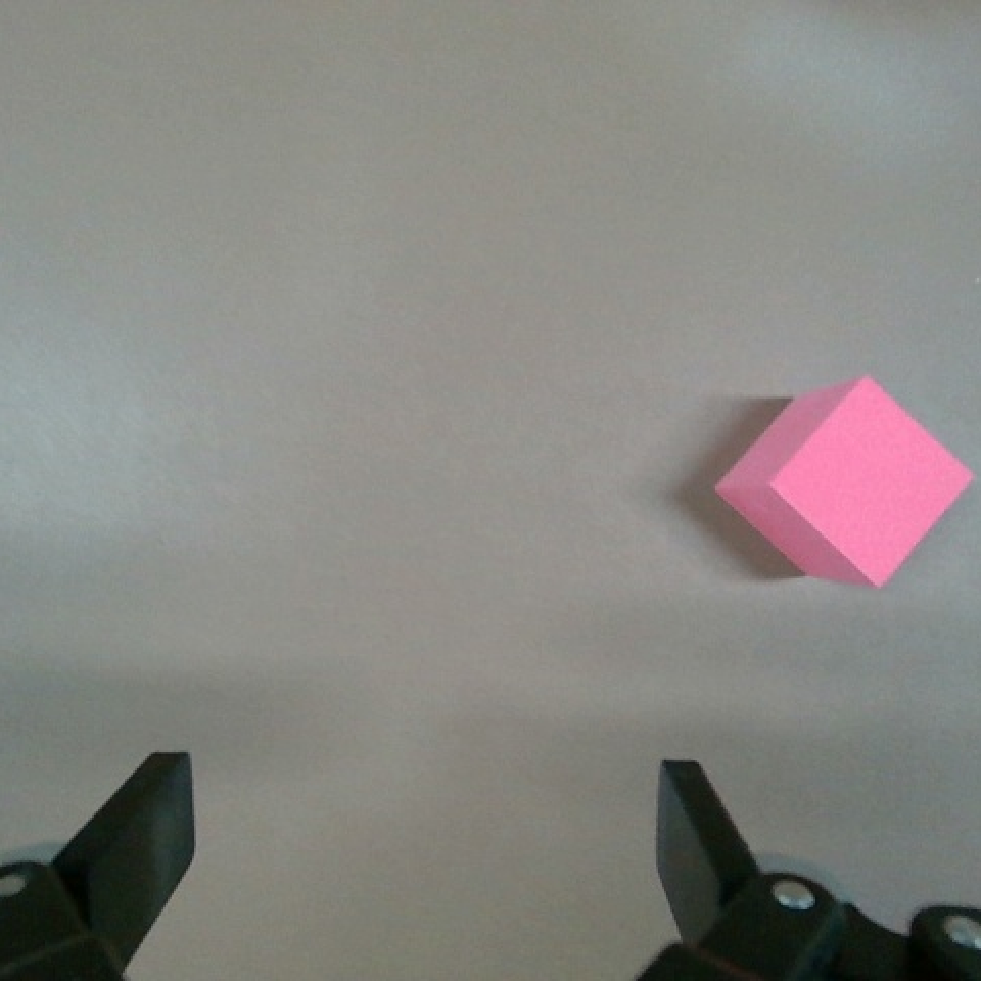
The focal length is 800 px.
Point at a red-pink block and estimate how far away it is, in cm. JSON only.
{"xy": [845, 481], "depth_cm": 29.8}
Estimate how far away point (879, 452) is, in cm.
29.8
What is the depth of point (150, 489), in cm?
34.8
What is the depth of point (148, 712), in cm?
34.5
